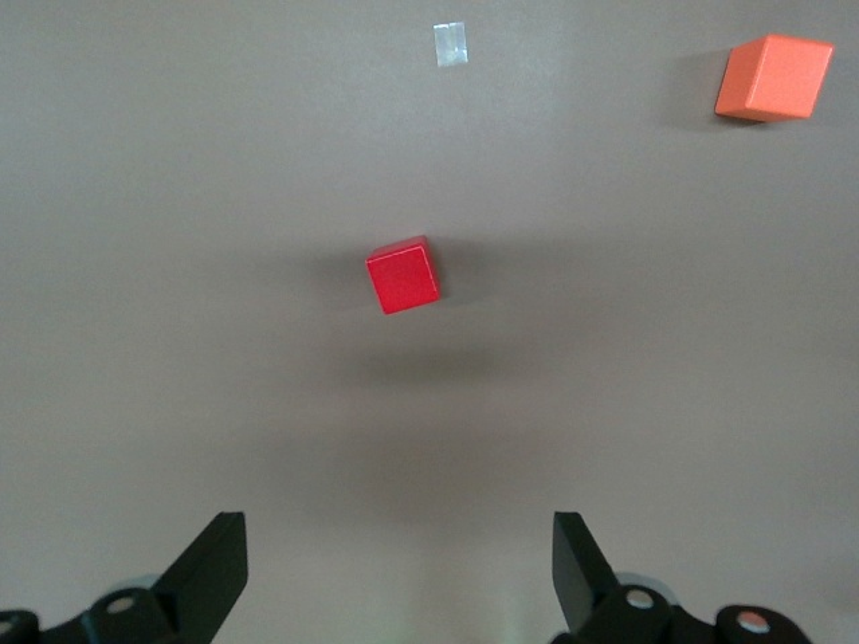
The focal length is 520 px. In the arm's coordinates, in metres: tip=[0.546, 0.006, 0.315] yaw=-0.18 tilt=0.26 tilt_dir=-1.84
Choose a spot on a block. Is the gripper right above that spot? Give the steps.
Block: at (776, 73)
Spot straight below the gripper: (428, 288)
Gap right in the image ≈ 0.252 m
Gap up in the image ≈ 0.156 m
Image right, in the arm's axes = (cos(yaw), sin(yaw)) = (cos(-0.18), sin(-0.18)) = (0.984, -0.179)
Image up, in the arm's axes = (-sin(yaw), cos(yaw)) = (0.179, 0.984)
Move = gap right × image right + gap up × image up = 0.252 × (0.984, -0.179) + 0.156 × (0.179, 0.984) = (0.276, 0.108) m
New position = tip + move = (0.546, 0.006) + (0.276, 0.108) = (0.822, 0.114) m
Distance to move = √(0.276² + 0.108²) = 0.296 m
Lined up (within 0.02 m)? 0.296 ≥ 0.02, so no
